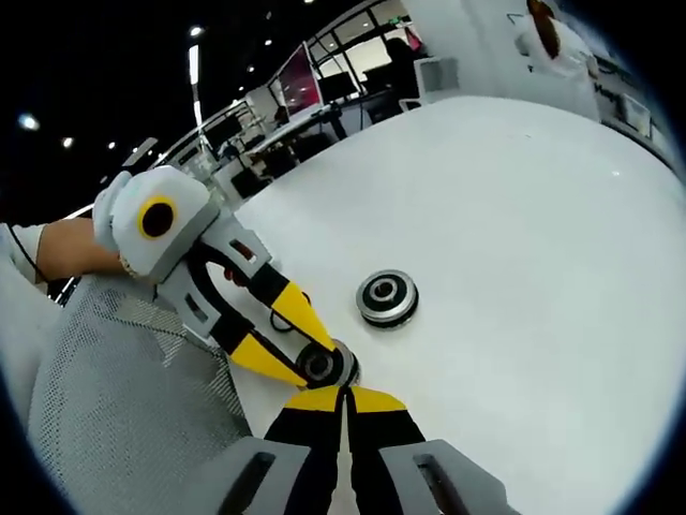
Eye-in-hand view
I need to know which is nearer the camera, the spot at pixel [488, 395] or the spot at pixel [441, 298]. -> The spot at pixel [488, 395]
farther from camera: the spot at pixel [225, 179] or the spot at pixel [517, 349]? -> The spot at pixel [225, 179]
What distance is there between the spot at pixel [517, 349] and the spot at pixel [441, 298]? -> Approx. 6.7 cm
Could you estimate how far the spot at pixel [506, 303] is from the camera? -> Approx. 12.8 cm
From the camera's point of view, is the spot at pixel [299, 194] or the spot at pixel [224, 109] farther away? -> The spot at pixel [224, 109]
